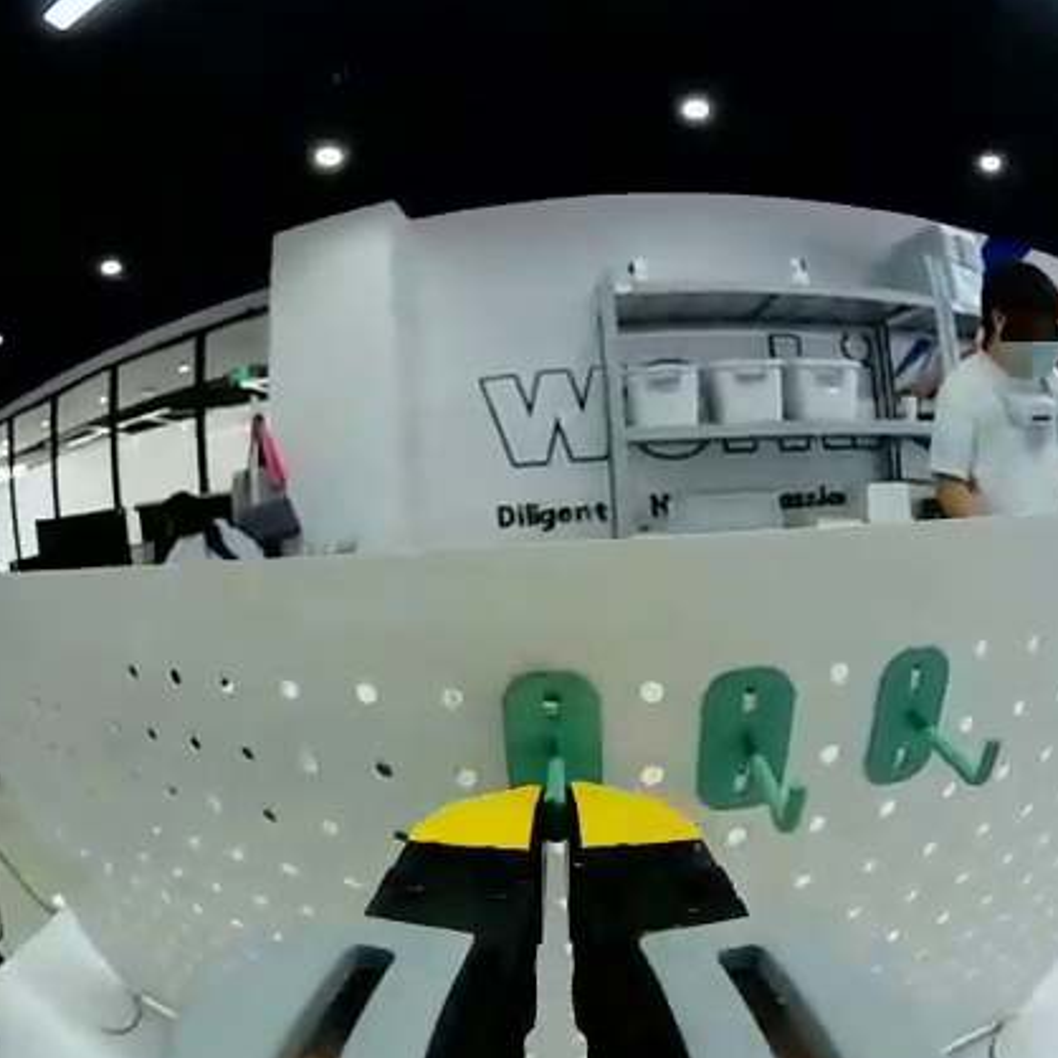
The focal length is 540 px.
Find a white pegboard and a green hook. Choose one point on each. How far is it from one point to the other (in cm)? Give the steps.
White pegboard: at (244, 722), depth ≈ 14.3 cm
Green hook: at (550, 735), depth ≈ 13.0 cm
Offset across the image ≈ 9.9 cm
Depth offset = 14.3 - 13.0 = 1.3 cm
Straight-line distance = √(offset across the image² + depth offset²) = √(9.9² + 1.3²) = 10.0 cm
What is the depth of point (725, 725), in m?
0.129
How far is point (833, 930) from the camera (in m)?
0.138
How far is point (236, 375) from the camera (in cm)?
303.3
